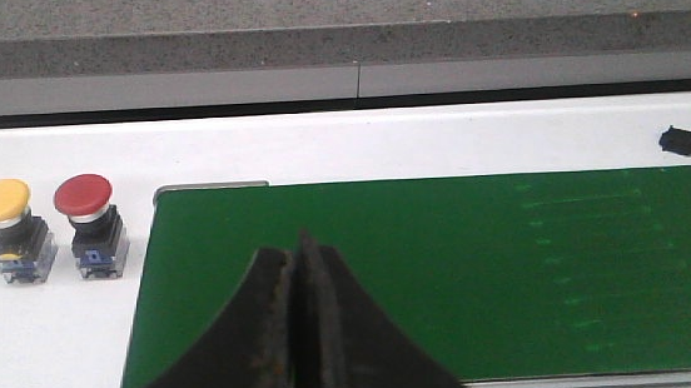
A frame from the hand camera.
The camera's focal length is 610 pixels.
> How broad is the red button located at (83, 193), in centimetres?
Best guess: 3.7 cm.
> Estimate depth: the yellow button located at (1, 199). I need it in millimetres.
It's roughly 417 mm from the lens.
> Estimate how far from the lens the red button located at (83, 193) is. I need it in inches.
The depth is 16.5 in.
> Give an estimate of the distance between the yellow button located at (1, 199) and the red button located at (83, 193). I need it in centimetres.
Close to 5.4 cm.
